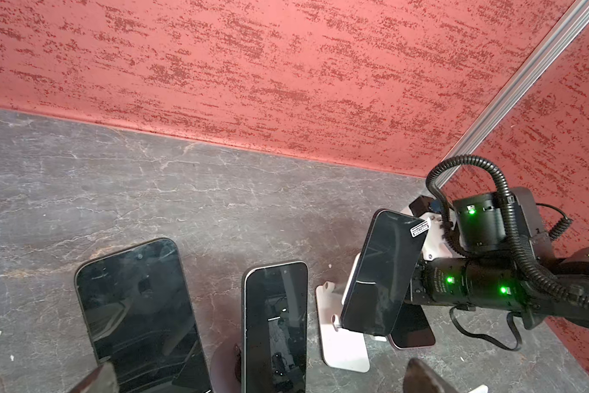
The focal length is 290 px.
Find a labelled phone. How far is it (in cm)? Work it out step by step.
Pixel: (396, 236)
Edge pixels: (360, 332), (405, 215)
Size in the image = sqrt((405 - 360)**2 + (332 - 215)**2) = 125 px
Real size ~ 14.6 cm
Depth = focal length * real size / size in the image = 290 * 14.6 / 125 = 33.9 cm
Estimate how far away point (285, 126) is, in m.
0.653
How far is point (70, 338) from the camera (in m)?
0.303
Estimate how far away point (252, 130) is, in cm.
64.6
